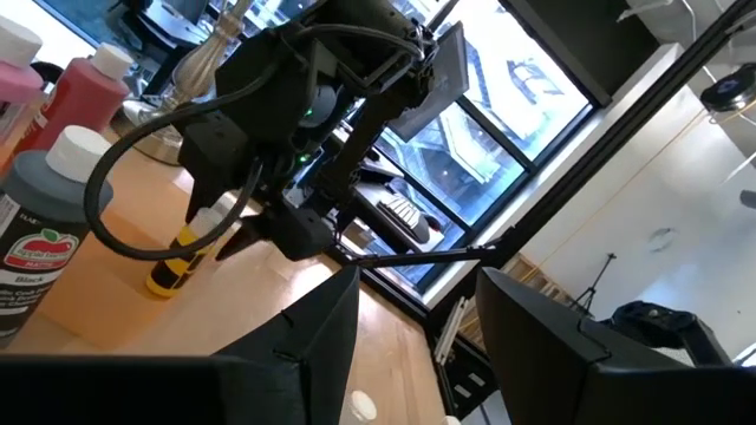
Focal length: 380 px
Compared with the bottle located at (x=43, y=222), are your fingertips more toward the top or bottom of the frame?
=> bottom
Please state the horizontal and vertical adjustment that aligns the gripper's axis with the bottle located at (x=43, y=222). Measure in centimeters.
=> left by 20.2 and down by 2.1
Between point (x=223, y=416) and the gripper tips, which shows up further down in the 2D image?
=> point (x=223, y=416)
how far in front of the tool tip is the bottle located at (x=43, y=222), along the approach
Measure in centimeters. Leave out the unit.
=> 10.3
